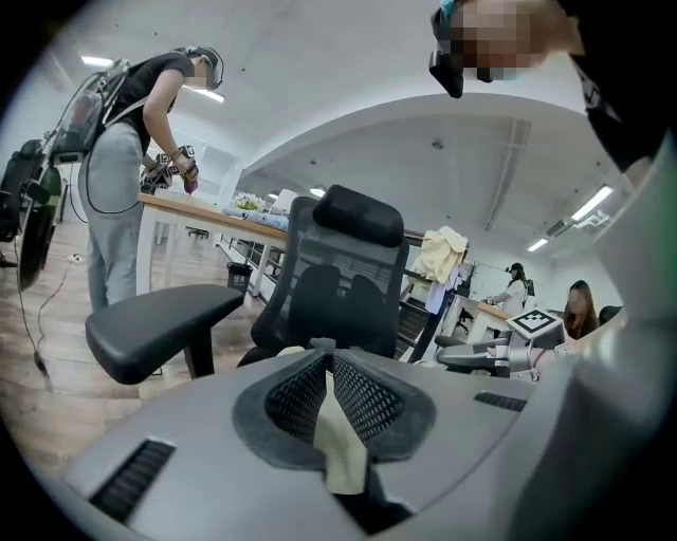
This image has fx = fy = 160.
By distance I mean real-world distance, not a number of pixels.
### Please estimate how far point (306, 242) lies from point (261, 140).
Approx. 13.2 feet

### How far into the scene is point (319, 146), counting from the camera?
Approx. 10.4 feet

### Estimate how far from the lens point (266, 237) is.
Approx. 2.1 feet

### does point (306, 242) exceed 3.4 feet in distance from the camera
No

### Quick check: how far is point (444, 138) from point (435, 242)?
Approx. 8.8 feet

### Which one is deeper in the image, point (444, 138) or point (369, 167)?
Point (369, 167)

